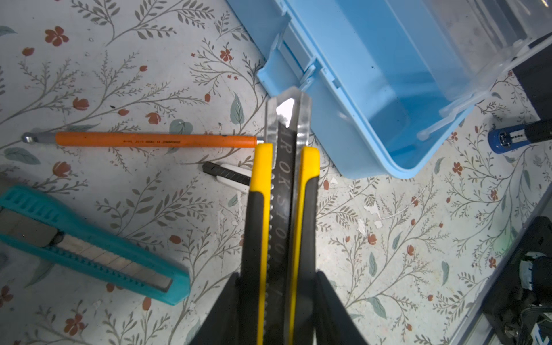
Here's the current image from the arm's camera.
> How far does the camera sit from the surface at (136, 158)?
It's roughly 6.7 inches from the lens.
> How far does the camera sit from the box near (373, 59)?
It's roughly 10.3 inches from the lens.
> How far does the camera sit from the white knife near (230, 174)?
It's roughly 7.1 inches from the lens.
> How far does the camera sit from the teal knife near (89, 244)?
It's roughly 6.0 inches from the lens.
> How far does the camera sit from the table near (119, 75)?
It's roughly 7.0 inches from the lens.
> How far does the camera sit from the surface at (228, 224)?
It's roughly 7.2 inches from the lens.
